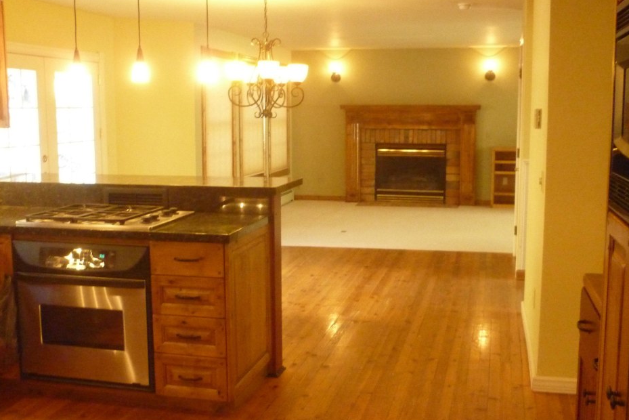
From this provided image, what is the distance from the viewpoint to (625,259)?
1.45 m

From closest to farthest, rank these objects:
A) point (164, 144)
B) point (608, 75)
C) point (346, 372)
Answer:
1. point (608, 75)
2. point (346, 372)
3. point (164, 144)

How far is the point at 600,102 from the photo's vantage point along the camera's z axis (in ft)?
11.4

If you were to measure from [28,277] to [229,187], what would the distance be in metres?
1.11

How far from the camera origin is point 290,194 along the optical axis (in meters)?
11.6

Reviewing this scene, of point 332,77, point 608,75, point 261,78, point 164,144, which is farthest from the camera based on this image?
point 332,77

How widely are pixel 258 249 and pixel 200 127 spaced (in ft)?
13.6

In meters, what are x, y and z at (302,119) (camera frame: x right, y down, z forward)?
(-0.20, -1.46, 11.59)

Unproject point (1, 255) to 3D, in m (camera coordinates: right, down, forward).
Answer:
(-1.59, 0.23, 3.64)

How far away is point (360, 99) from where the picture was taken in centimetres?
1134

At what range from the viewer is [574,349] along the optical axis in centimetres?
373

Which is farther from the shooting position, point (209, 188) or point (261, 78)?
point (261, 78)

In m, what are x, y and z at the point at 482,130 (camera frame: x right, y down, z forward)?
(2.55, -1.21, 10.93)

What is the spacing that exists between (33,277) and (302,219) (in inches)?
246

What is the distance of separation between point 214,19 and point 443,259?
3.37 metres

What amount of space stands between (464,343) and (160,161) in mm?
4144

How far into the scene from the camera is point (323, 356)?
4.37 meters

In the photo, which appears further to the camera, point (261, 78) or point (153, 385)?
point (261, 78)

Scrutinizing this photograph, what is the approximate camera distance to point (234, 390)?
11.5 ft

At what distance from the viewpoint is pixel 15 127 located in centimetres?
588

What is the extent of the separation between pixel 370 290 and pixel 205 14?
313 centimetres

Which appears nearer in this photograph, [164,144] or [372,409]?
[372,409]

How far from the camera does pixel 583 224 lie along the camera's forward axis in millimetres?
3601
